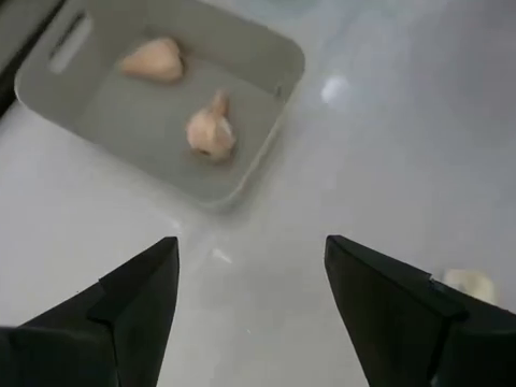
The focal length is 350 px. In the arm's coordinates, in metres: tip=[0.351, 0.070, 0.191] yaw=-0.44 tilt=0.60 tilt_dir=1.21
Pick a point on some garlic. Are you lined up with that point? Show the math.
Garlic: at (153, 63)
Where the gripper would land if lowered straight down: (244, 276)
Error right in the image ~ -0.078 m
Error up in the image ~ 0.184 m
Image right, in the arm's axes = (cos(yaw), sin(yaw)) = (cos(-0.44), sin(-0.44)) = (0.905, -0.426)
Image up, in the arm's axes = (-sin(yaw), cos(yaw)) = (0.426, 0.905)
Move = error right * image right + error up * image up = -0.078 * (0.905, -0.426) + 0.184 * (0.426, 0.905) = (0.008, 0.200) m
New position = tip + move = (0.351, 0.070) + (0.008, 0.200) = (0.359, 0.270) m
Length of the move = sqrt(0.008**2 + 0.200**2) = 0.200 m
Lined up (within 0.02 m)? 0.200 >= 0.02, so no
